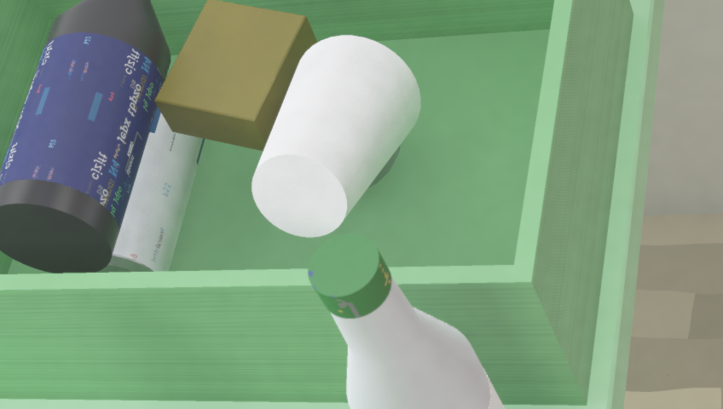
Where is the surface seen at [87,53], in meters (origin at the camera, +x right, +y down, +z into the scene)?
(-0.148, -0.082, 0.927)

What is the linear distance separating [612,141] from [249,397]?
245 millimetres

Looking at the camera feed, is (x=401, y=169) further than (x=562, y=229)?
Yes

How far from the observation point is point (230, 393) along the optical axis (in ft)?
3.081

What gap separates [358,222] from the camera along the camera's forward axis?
0.987 m

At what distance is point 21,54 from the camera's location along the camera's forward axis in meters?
1.074

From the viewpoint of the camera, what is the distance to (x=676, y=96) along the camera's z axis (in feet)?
5.103

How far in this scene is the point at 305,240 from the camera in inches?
39.06

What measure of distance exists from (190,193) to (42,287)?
0.595 ft

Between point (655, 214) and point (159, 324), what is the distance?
3.035 ft

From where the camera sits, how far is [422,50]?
41.25 inches

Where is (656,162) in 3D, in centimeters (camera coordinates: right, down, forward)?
(28.2, -4.0, 164.5)

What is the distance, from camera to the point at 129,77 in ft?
3.050

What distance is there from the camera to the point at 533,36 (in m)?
1.026

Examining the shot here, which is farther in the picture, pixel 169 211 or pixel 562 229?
pixel 169 211

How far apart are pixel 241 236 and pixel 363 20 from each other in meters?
0.155

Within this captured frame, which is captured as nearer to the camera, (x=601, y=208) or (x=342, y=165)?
(x=342, y=165)
